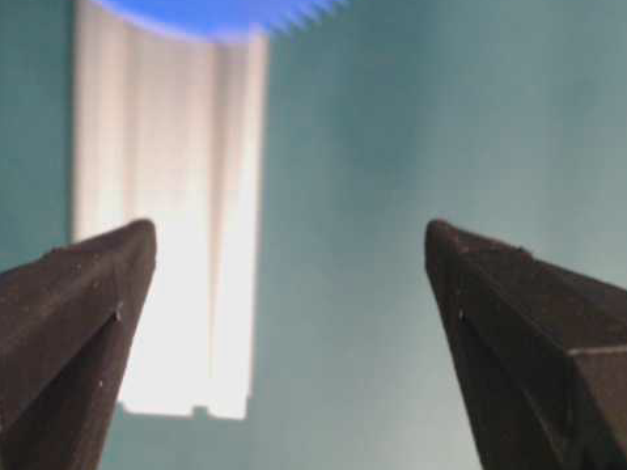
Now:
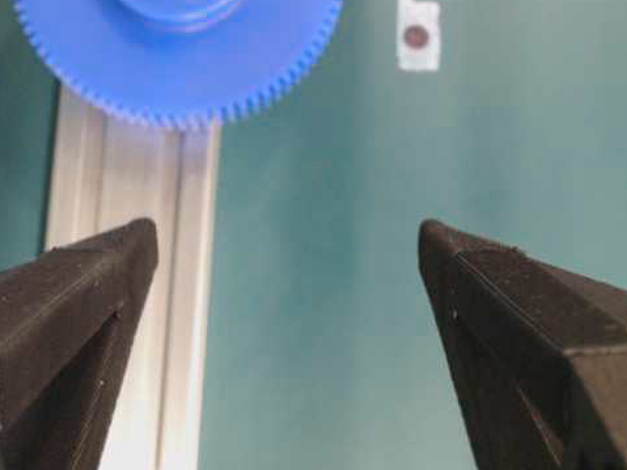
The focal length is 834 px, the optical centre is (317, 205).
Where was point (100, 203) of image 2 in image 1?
[134, 120]
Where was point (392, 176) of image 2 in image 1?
[472, 73]
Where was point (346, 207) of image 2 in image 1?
[417, 112]
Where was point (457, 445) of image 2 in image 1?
hidden
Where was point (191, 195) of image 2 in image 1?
[238, 109]
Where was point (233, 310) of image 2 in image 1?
[291, 232]
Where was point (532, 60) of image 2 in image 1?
out of view
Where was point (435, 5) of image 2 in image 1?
out of view
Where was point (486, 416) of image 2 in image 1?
on the gripper
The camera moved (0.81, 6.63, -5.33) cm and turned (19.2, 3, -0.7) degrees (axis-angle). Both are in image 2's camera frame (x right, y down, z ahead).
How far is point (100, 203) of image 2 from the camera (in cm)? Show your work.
Same point in image 1: (134, 120)
Lens distortion: small
Without the rotation = (134, 120) rotated by (-19.2, -3, 0.7) degrees = (82, 402)
Disparity in y = 402 - 203 = 199 px
Pixels from centre = 402 - 205 = 197 px
Depth = (focal length * move down - pixels from centre * move ahead) / disparity = (834 * 6.63 - 197 * (-5.33)) / 199 = (5529.42 - (-1050.01)) / 199 = 6579.43 / 199 = 33.1 cm
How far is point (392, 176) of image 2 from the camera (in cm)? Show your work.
Same point in image 1: (472, 73)
Lens distortion: small
Without the rotation = (472, 73) rotated by (-19.2, -3, 0.7) degrees = (427, 357)
Disparity in y = 357 - 176 = 181 px
Pixels from centre = 357 - 205 = 152 px
Depth = (focal length * move down - pixels from centre * move ahead) / disparity = (834 * 6.63 - 152 * (-5.33)) / 181 = (5529.42 - (-810.16)) / 181 = 6339.58 / 181 = 35.0 cm
